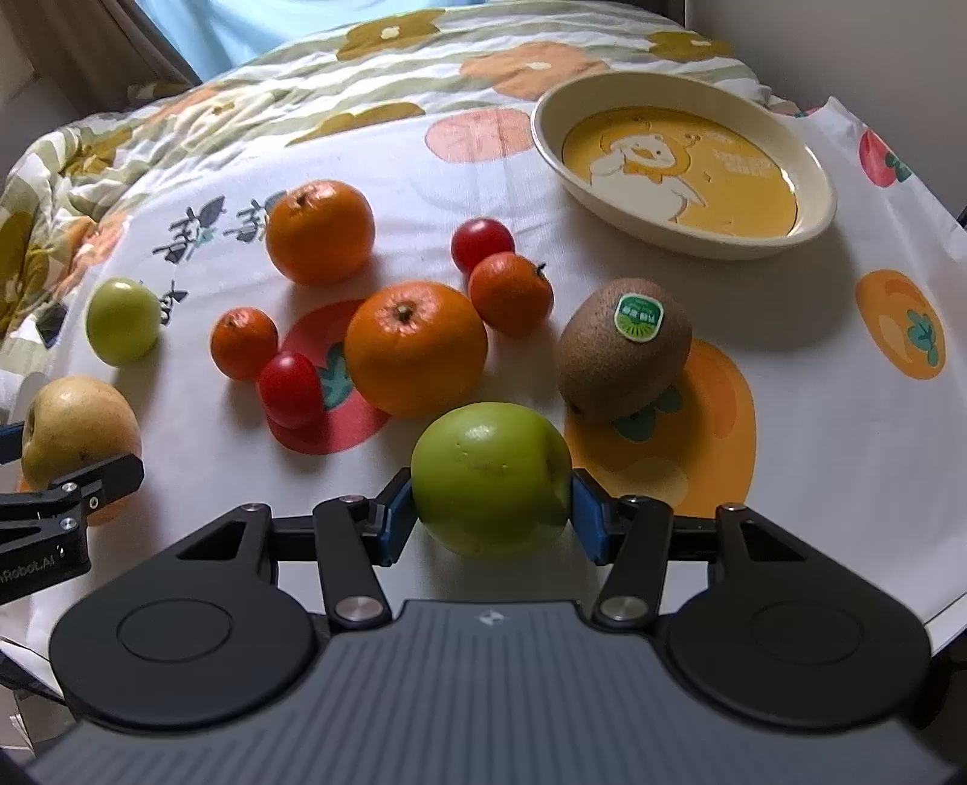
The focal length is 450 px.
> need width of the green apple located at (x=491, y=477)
1.7 inches
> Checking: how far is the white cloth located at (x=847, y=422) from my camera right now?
6.7 inches
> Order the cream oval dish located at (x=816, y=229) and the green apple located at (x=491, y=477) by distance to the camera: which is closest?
the green apple
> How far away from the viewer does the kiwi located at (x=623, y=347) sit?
6.4 inches
